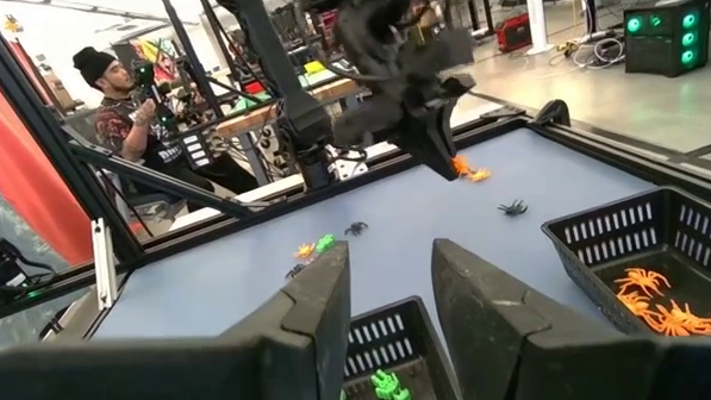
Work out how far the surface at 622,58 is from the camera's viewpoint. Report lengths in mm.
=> 3162 mm
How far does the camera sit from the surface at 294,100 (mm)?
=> 601 mm
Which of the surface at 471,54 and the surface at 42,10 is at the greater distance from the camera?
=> The surface at 42,10
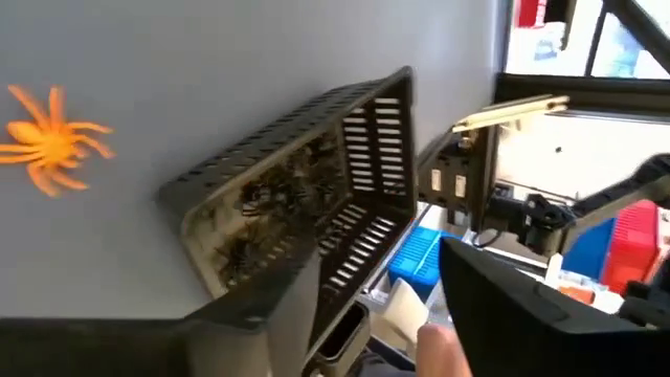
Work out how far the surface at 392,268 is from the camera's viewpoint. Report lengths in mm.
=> 2671 mm
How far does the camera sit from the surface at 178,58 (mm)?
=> 146 mm
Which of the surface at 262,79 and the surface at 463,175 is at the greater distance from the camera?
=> The surface at 463,175
